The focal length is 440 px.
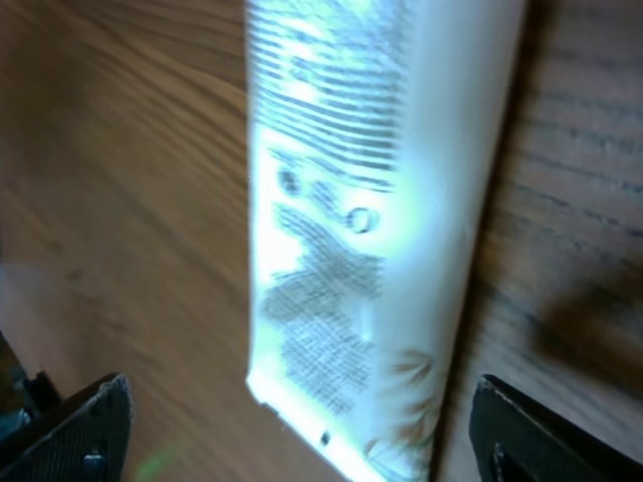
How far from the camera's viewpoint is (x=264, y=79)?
8.9 centimetres

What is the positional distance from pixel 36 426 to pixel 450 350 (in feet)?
0.285

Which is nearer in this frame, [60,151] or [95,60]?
[95,60]

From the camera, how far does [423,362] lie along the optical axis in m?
0.101

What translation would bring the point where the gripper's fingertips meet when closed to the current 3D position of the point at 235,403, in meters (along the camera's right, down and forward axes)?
(-0.034, 0.040, 0.102)

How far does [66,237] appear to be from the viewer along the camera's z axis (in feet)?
0.931

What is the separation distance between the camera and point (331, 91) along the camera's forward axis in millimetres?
78

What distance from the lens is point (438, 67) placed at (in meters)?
0.071

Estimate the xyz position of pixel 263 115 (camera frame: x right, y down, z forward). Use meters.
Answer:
(-0.013, -0.027, 0.095)

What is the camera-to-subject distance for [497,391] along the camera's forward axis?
0.278 feet

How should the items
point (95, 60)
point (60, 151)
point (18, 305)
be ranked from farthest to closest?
point (18, 305) > point (60, 151) > point (95, 60)

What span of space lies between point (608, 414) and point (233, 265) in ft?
0.408

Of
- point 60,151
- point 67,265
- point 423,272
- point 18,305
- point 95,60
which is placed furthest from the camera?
point 18,305

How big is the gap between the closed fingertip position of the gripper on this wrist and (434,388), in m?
0.035

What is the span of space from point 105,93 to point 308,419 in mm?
174

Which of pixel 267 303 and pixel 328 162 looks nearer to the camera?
pixel 328 162

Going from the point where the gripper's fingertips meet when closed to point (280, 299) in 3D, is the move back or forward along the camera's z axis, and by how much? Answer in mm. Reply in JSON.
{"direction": "forward", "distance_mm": 23}

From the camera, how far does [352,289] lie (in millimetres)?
97

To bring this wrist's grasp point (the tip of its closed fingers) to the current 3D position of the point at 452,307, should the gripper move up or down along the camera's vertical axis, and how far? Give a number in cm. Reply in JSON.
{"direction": "up", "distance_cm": 2.0}

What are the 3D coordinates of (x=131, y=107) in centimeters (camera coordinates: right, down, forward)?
(-8.4, -5.9, 18.8)

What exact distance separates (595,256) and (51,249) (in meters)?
0.336

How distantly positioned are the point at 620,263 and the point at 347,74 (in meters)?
0.065

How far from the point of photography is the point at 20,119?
11.14 inches

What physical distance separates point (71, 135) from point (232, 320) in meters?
0.149

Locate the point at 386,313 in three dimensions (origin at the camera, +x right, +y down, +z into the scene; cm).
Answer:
(1.4, 1.6, 9.4)

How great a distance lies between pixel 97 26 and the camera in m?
0.189

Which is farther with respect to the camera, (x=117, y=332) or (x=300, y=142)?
(x=117, y=332)
